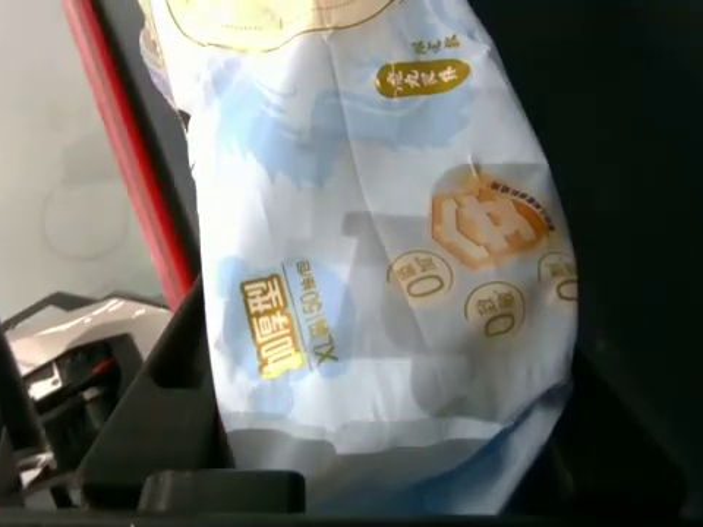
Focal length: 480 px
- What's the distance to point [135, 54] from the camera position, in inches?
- The depth is 9.0 in.
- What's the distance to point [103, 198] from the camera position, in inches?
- The depth is 42.3 in.
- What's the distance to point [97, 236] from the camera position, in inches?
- The depth is 42.2 in.
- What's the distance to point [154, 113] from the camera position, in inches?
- The depth is 8.6 in.
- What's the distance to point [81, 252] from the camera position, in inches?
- The depth is 42.1 in.
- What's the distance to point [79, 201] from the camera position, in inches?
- The depth is 42.4 in.
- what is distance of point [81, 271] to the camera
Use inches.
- Roughly 41.8 in from the viewpoint.
